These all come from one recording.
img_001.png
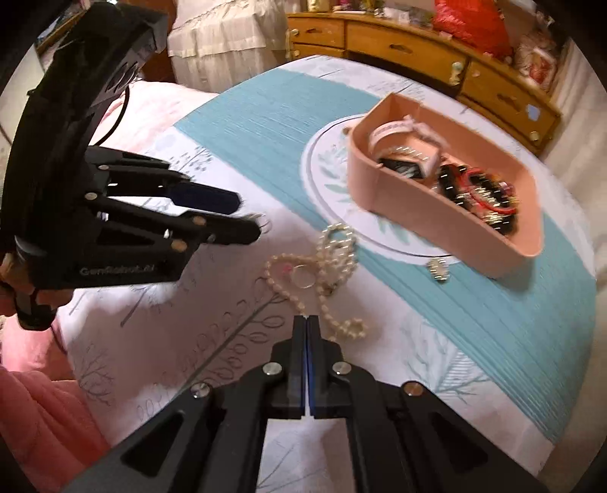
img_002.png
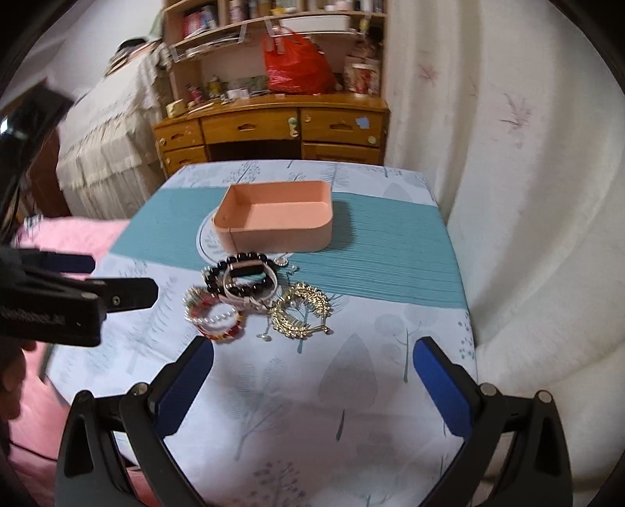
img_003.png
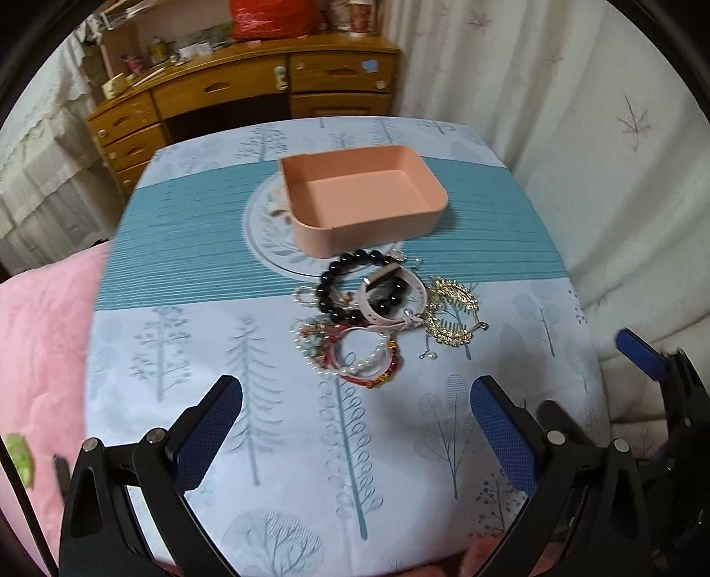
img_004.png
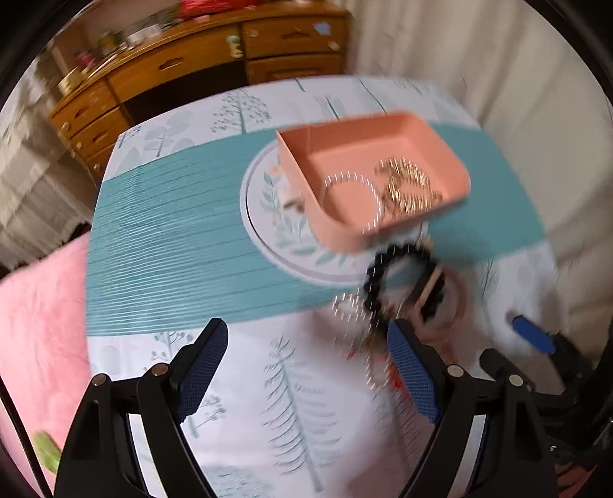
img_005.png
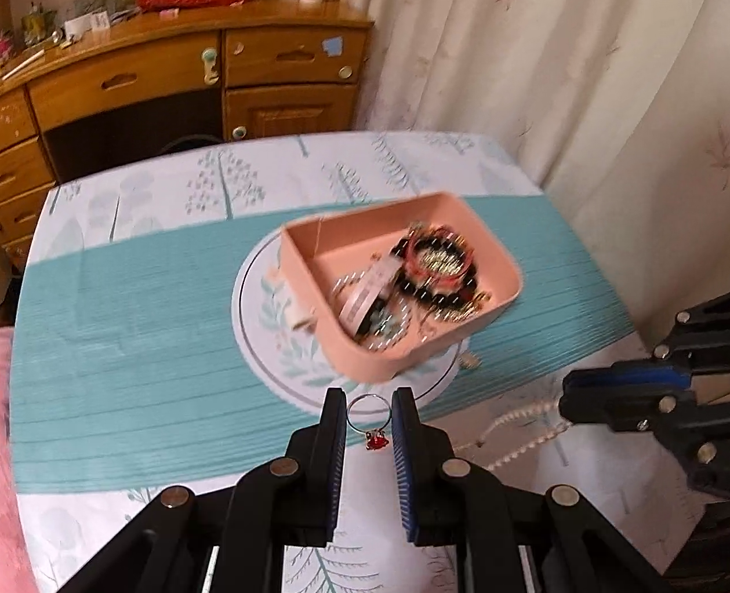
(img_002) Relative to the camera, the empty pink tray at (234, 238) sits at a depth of 32.0 cm.
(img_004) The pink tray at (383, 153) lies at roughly 25.5 cm from the camera.
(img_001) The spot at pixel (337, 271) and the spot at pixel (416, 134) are 12.0 cm apart.
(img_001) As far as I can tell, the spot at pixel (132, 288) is 16.7 cm from the camera.
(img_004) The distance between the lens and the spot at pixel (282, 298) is 20.0 cm.
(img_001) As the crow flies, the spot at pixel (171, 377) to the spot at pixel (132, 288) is 9.0 cm.
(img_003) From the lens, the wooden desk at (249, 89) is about 63.8 cm away.
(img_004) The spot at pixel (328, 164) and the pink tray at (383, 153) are 7.4 cm apart.
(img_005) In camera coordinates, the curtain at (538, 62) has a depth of 39.4 cm.
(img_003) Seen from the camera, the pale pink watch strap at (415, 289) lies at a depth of 26.6 cm.
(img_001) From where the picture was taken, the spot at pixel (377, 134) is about 15.5 cm away.
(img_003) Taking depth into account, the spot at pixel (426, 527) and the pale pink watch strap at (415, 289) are 23.4 cm apart.
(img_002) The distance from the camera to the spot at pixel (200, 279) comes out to 31.8 cm.
